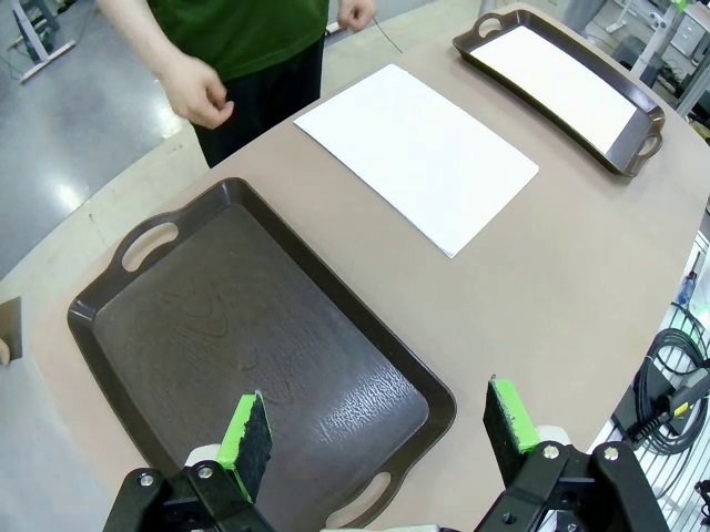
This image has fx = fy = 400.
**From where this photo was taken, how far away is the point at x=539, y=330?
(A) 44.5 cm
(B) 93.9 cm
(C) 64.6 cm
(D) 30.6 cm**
(A) 44.5 cm

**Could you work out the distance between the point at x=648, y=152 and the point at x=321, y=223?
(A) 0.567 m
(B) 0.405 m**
(A) 0.567 m

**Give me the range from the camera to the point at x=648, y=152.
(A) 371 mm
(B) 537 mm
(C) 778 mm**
(B) 537 mm

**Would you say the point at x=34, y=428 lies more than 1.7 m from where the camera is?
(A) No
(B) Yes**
(A) No

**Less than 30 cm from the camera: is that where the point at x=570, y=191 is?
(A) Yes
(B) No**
(B) No

